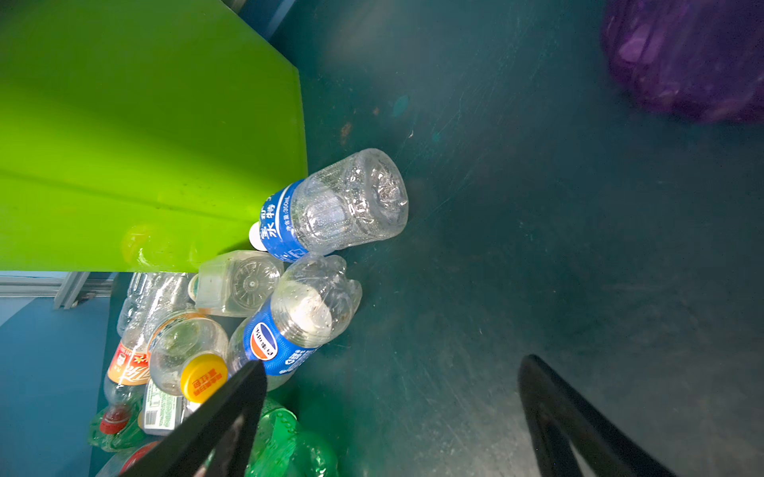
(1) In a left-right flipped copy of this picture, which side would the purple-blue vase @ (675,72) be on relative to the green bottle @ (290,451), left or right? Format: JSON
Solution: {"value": "left"}
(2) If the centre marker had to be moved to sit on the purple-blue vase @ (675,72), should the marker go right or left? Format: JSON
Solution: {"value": "right"}
